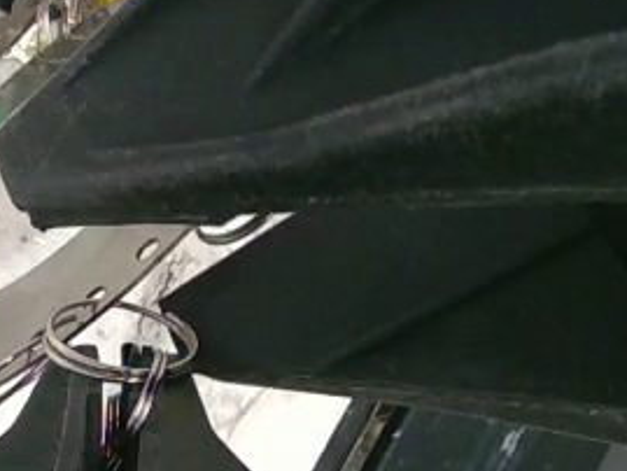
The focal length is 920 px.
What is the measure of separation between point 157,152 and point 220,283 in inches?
1.62

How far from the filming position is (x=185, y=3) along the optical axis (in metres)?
0.106

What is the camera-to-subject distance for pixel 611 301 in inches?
4.50

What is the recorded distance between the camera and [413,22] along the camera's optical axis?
9.2 centimetres

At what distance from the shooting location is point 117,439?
11.6 cm

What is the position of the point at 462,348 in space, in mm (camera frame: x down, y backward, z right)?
(14, -117, 18)

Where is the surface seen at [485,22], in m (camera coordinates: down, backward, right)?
(-0.020, -0.090, 0.016)

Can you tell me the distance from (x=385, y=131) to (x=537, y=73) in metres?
0.015

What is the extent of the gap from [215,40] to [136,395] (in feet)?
0.163

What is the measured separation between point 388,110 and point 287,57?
1.7 cm

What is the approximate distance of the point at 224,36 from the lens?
0.102m

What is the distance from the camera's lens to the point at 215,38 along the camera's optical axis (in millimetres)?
102

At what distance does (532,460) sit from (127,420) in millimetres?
351

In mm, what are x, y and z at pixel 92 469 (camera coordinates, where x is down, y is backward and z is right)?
(26, -97, -24)

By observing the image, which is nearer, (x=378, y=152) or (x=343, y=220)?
(x=378, y=152)

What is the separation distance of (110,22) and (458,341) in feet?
0.190

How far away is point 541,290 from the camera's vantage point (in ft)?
0.387

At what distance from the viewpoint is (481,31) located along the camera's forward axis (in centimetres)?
8.9

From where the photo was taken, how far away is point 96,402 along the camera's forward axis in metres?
0.116
